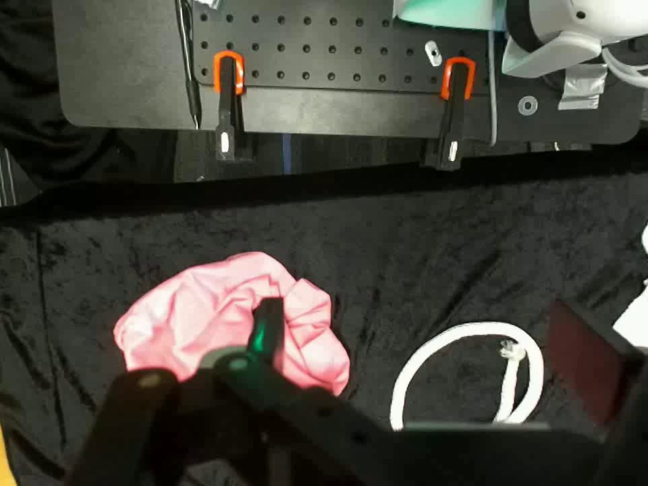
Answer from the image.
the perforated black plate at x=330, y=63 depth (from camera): 49.4 centimetres
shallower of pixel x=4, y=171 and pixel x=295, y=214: Pixel x=295, y=214
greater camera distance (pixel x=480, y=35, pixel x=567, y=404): Pixel x=567, y=404
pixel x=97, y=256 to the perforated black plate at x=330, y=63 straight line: 33.5 centimetres
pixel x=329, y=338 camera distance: 54.5 centimetres
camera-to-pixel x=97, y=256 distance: 56.4 centimetres
